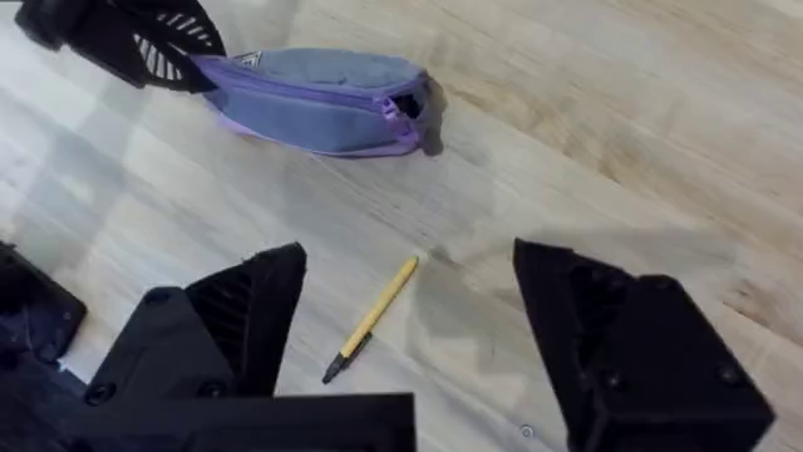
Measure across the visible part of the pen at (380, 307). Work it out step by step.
True size ≈ 14.7 cm
Opposite edges: (326, 383), (417, 258)
Size in pixels = √((417 - 326)² + (383 - 258)²) = 155 px
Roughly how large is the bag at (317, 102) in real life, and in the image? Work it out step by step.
True size ≈ 19.4 cm
Opposite edges: (211, 102), (427, 102)
Size in pixels = 427 - 211 = 216 px
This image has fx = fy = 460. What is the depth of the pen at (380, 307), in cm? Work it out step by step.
Distance = focal length · true size / size in pixels = 460 · 14.7 / 155 = 43.6 cm
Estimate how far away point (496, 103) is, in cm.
41.3
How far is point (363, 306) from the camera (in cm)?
43.4
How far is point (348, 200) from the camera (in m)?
0.440
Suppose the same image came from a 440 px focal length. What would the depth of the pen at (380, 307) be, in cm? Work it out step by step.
Distance = focal length · true size / size in pixels = 440 · 14.7 / 155 = 41.7 cm
